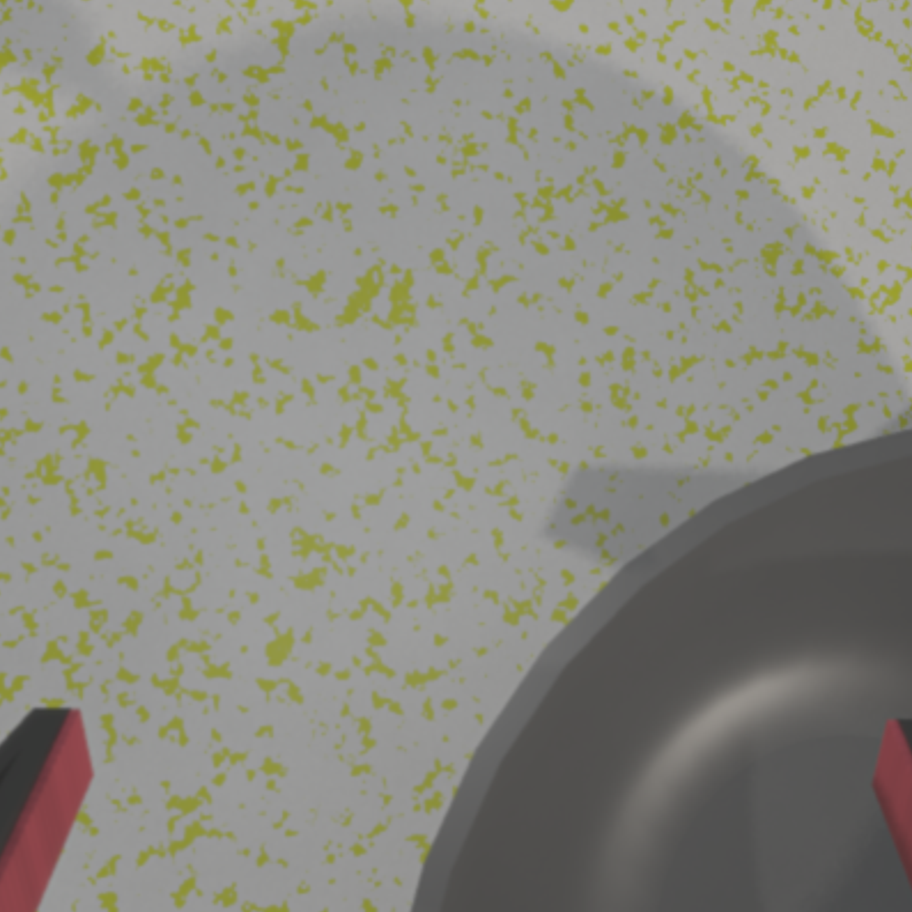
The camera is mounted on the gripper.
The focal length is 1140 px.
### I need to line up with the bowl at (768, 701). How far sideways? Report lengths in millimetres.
right 42 mm

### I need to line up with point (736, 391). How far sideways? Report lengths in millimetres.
right 38 mm

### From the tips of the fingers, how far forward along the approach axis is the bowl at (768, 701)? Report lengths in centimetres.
roughly 4.8 cm

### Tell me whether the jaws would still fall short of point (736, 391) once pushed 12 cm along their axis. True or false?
false

